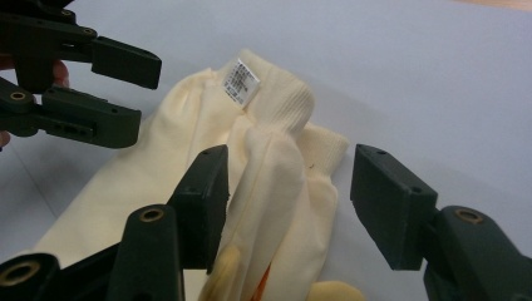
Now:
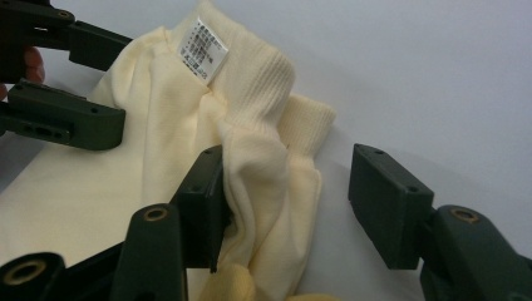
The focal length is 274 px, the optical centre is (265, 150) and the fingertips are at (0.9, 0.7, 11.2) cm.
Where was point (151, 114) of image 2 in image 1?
[196, 130]
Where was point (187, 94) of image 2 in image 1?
[226, 115]
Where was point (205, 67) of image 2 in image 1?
[241, 94]
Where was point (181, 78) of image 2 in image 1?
[222, 103]
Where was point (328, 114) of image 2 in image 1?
[344, 144]
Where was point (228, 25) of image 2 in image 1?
[265, 65]
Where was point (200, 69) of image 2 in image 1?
[238, 97]
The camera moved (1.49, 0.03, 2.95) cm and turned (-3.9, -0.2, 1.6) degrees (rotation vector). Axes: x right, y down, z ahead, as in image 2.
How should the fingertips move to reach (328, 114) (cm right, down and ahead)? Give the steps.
Same point in image 1: (344, 144)
Lens distortion: small
Without the rotation = (344, 144) rotated by (3.9, 0.2, -1.6) degrees = (345, 123)
Parallax in x = 345 - 328 = 17 px
Pixels from centre = 345 - 265 = 80 px
Depth = (focal length * move right - pixels from centre * move ahead) / parallax = (274 * 1.49 - 80 * 2.95) / 17 = (408.26 - 236) / 17 = 172.26 / 17 = 10.1 cm
Right of the camera = (x - centre x) * depth / focal length = (328 - 265) * 10.1 / 274 = 2.3 cm
Down from the camera = (y - centre y) * depth / focal length = (114 - 150) * 10.1 / 274 = -1.3 cm
Offset = (right, down, depth) - fingertips = (2.3, -1.3, 10.1) - (0.9, 0.7, 11.2) = (1.4, -2.0, -1.1) cm
Is that point where the fingertips would close? no
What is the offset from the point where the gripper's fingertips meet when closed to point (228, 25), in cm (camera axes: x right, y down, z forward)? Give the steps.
Same point in image 1: (265, 65)
Lens distortion: small
Without the rotation = (265, 65) rotated by (3.9, 0.2, -1.6) degrees = (263, 44)
Parallax in x = 263 - 228 = 35 px
Pixels from centre = 263 - 265 = -2 px
Depth = (focal length * move right - pixels from centre * move ahead) / parallax = (274 * 1.49 - (-2) * 2.95) / 35 = (408.26 - (-5.9)) / 35 = 414.16 / 35 = 11.8 cm
Right of the camera = (x - centre x) * depth / focal length = (228 - 265) * 11.8 / 274 = -1.6 cm
Down from the camera = (y - centre y) * depth / focal length = (25 - 150) * 11.8 / 274 = -5.4 cm
Offset = (right, down, depth) - fingertips = (-1.6, -5.4, 11.8) - (0.9, 0.7, 11.2) = (-2.5, -6.1, 0.6) cm
Is that point where the fingertips would close? no
